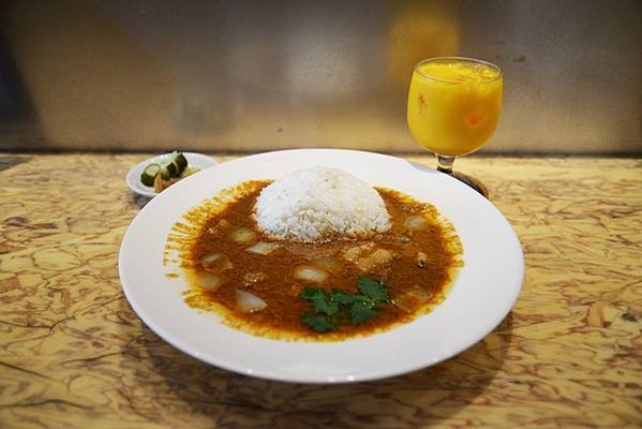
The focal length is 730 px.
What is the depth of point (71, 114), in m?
0.74
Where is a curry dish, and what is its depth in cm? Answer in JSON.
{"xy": [308, 268], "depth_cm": 52.1}
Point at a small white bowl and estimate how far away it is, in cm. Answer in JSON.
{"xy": [163, 161], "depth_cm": 69.3}
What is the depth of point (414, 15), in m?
0.66
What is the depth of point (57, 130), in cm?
74.6
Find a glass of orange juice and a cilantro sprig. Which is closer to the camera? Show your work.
Glass of orange juice: at (454, 107), depth ≈ 59.5 cm
Cilantro sprig: at (343, 305), depth ≈ 47.8 cm
Compare the depths: 47.8 < 59.5
Answer: cilantro sprig
